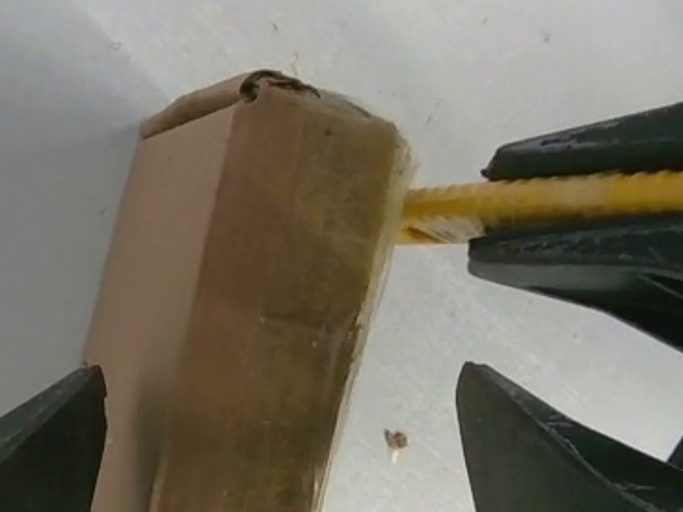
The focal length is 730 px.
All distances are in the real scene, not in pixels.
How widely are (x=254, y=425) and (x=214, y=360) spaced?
0.56 inches

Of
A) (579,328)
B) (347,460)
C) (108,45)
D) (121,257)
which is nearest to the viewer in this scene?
(121,257)

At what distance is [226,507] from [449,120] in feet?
0.69

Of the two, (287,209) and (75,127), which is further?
(75,127)

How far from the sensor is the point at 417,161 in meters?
0.30

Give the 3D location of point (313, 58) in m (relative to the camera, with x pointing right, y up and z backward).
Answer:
(-0.011, 0.072, -0.271)

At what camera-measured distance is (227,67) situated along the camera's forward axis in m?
0.26

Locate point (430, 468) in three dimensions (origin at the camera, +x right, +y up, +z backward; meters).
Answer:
(0.038, -0.093, -0.310)

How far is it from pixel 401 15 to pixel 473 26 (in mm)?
35

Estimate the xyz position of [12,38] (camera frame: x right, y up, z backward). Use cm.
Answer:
(-10.2, 6.7, -22.1)

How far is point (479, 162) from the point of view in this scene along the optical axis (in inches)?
12.23

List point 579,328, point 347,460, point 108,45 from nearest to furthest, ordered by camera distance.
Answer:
point 108,45, point 347,460, point 579,328

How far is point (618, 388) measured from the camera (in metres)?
0.36

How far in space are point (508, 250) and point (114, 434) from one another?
95 millimetres

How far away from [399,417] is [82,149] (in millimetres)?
164

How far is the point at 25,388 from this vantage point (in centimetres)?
22.9

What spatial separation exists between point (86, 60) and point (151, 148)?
0.05 m

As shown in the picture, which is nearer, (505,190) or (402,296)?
(505,190)

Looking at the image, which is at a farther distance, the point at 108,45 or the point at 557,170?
the point at 108,45

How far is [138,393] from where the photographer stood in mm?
148

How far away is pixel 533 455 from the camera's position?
0.11 metres

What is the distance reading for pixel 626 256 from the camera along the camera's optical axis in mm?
128

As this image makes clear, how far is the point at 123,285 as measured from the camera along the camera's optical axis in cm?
19.7
